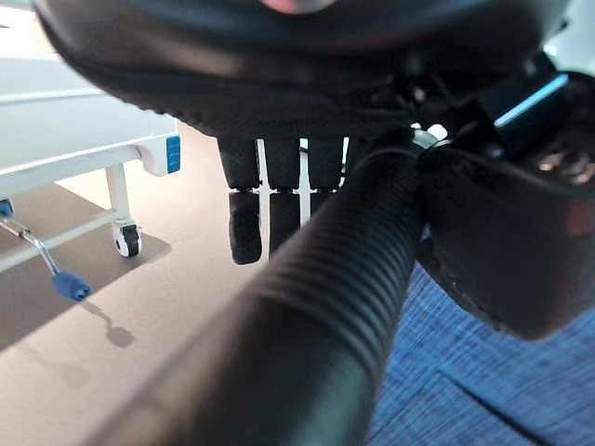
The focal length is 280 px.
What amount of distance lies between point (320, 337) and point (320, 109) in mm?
47

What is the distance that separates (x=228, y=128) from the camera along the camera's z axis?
0.262ft

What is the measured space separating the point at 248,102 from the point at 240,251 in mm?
92

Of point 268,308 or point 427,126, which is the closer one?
point 268,308

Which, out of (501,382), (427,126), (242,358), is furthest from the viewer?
(501,382)

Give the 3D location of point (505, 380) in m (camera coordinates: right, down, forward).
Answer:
(0.138, 0.105, 0.195)

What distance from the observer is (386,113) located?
0.064 meters

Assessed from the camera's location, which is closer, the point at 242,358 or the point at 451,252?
the point at 242,358

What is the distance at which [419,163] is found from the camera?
7.0 cm

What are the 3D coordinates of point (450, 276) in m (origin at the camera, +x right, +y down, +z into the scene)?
(0.038, 0.012, 0.076)

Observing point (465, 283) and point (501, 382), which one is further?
point (501, 382)

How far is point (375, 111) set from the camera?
6.3 cm

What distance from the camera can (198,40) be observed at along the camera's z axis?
0.147 feet

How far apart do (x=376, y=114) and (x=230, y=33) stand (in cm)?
3.5

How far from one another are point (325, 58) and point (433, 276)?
6.5cm

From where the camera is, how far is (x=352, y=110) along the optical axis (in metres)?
0.062

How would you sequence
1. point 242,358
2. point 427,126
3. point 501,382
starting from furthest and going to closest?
point 501,382 → point 427,126 → point 242,358

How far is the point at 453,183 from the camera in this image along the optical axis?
6.0cm

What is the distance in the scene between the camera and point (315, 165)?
0.127 meters

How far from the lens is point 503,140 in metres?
0.055

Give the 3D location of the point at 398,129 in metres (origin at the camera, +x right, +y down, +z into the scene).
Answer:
(0.028, -0.032, 0.087)

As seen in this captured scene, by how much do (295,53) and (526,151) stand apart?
4.7cm

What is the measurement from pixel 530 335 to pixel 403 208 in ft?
0.149
